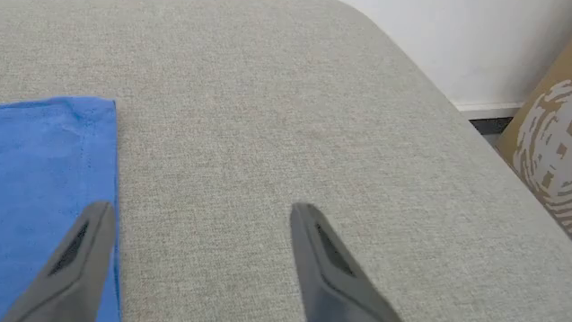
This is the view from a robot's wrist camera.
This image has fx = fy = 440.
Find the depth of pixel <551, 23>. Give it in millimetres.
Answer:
779 millimetres.
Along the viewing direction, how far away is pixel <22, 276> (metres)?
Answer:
0.170 metres.
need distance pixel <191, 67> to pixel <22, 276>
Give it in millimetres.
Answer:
180 millimetres.
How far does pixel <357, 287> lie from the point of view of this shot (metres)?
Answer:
0.084 metres.
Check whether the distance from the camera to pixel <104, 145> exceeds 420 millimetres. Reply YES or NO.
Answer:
NO.
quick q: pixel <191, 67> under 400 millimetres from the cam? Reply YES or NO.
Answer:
YES.
